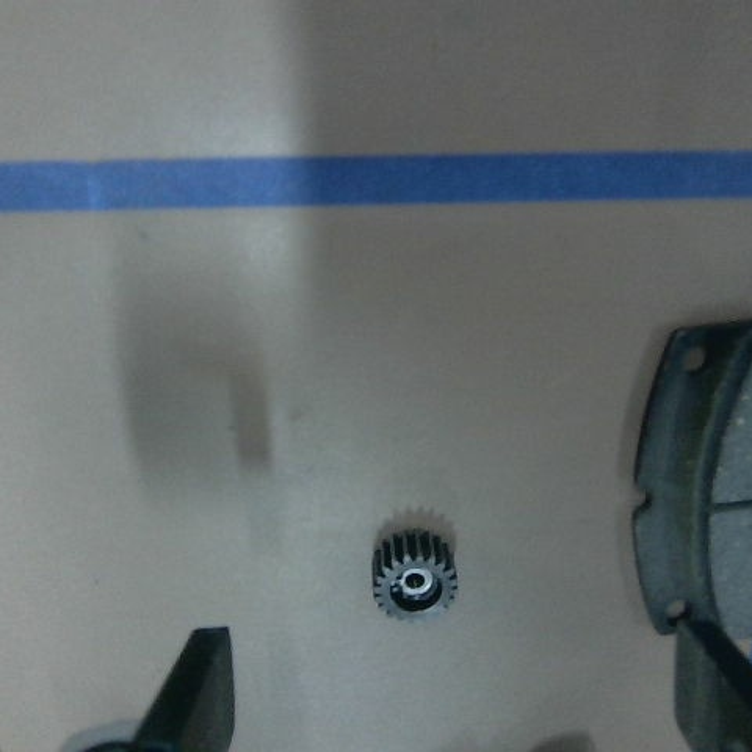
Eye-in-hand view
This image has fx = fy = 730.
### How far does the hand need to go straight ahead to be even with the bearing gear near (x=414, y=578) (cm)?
It's 2.8 centimeters.

